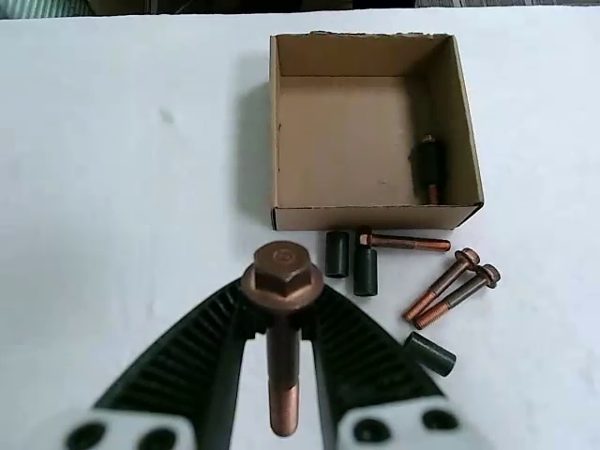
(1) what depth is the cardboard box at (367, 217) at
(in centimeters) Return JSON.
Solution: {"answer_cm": 33.2}
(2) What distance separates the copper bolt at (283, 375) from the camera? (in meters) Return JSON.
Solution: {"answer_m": 0.135}
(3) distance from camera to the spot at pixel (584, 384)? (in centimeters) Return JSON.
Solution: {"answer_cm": 30.9}
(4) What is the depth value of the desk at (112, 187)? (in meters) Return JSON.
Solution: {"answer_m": 0.362}
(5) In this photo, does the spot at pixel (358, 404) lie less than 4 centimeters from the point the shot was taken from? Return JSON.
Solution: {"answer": false}
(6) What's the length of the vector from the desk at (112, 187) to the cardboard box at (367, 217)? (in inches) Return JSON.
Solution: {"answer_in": 8.5}
